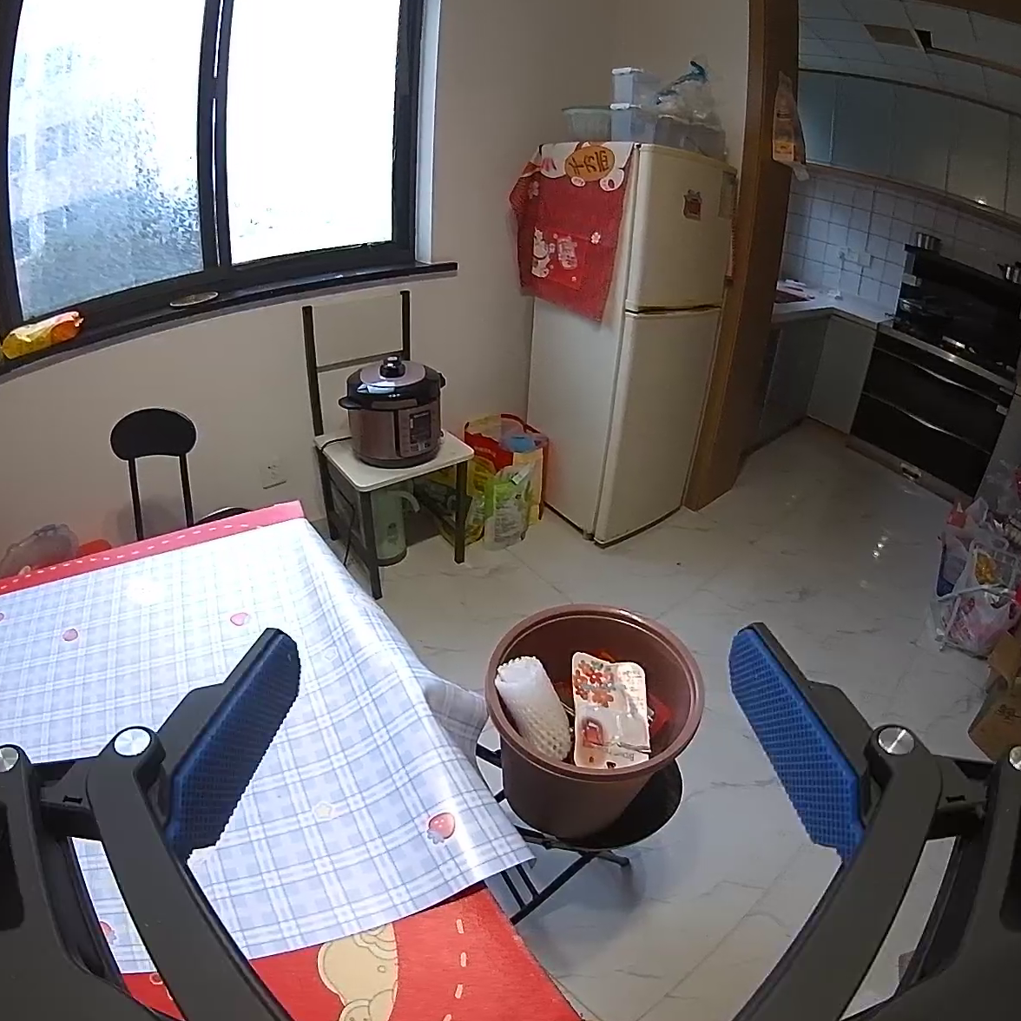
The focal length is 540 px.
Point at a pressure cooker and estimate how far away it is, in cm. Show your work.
Pixel: (392, 412)
Edges: (390, 468), (392, 356)
Span in pixels = √((392 − 390)² + (468 − 356)²) = 112 px
Actual span ≈ 31.9 cm
Distance from the camera = focal length × actual span ÷ span in pixels = 540 × 31.9 ÷ 112 = 153.8 cm
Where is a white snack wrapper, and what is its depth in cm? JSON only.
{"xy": [611, 708], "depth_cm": 60.4}
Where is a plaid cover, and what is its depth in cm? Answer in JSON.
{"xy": [167, 681], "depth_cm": 49.6}
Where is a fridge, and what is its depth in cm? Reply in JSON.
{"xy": [644, 334], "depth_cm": 153.9}
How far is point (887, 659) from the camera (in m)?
1.417
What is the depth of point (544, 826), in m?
0.629
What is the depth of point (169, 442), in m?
1.072
